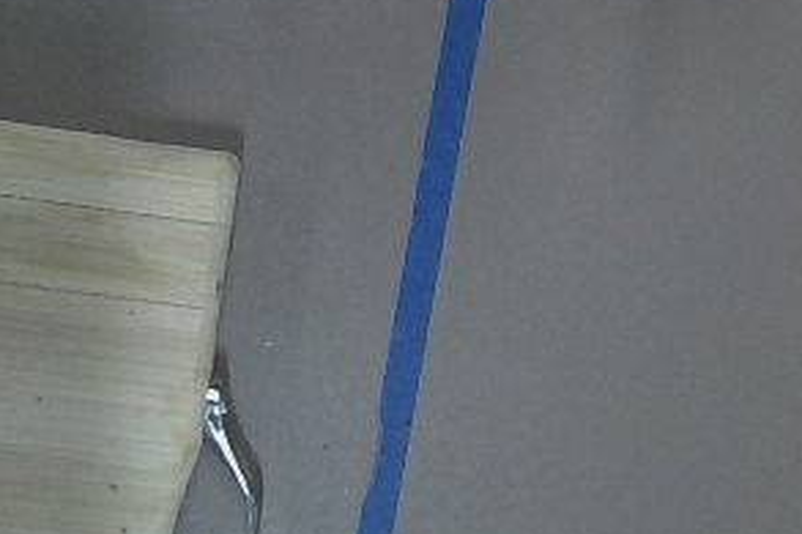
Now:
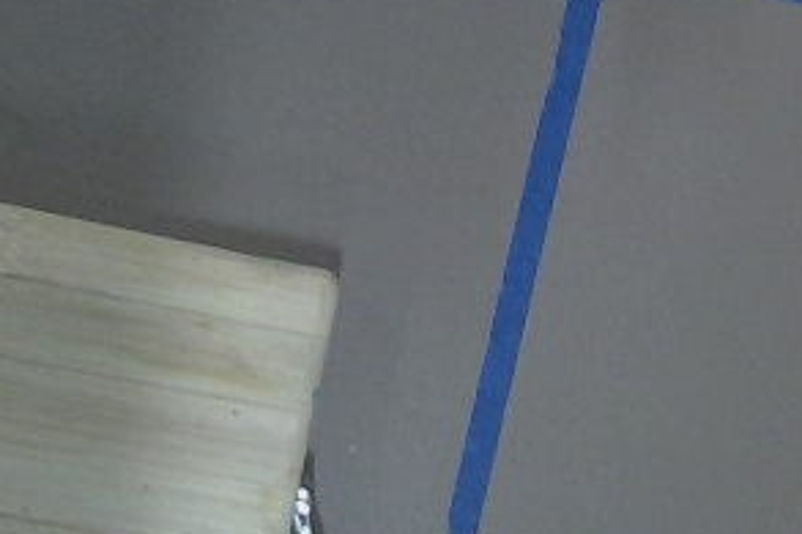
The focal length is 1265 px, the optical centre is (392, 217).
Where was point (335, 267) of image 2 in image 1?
[235, 148]
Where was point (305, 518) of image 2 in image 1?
[218, 421]
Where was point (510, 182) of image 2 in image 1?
[424, 44]
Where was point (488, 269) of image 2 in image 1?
[406, 142]
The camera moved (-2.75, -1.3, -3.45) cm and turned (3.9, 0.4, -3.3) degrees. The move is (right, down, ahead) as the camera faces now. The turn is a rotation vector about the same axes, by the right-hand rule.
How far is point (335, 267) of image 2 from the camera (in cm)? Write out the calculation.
Same point in image 1: (235, 148)
Lens distortion: small
With the camera's turn undone = (235, 148) rotated by (-3.9, -0.4, 3.3) degrees = (228, 225)
Disparity in x = 228 - 335 = -107 px
Pixels from centre = 228 - 392 = -164 px
Depth = (focal length × move right - pixels from centre × move ahead) / disparity = (1265 × (-2.75) - (-164) × (-3.45)) / (-107) = (-3478.75 - 565.8) / (-107) = -4044.55 / (-107) = 37.8 cm
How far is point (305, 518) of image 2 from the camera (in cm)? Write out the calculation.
Same point in image 1: (218, 421)
Lens distortion: small
With the camera's turn undone = (218, 421) rotated by (-3.9, -0.4, 3.3) degrees = (193, 500)
Disparity in x = 193 - 305 = -112 px
Pixels from centre = 193 - 392 = -199 px
Depth = (focal length × move right - pixels from centre × move ahead) / disparity = (1265 × (-2.75) - (-199) × (-3.45)) / (-112) = (-3478.75 - 686.55) / (-112) = -4165.3 / (-112) = 37.2 cm
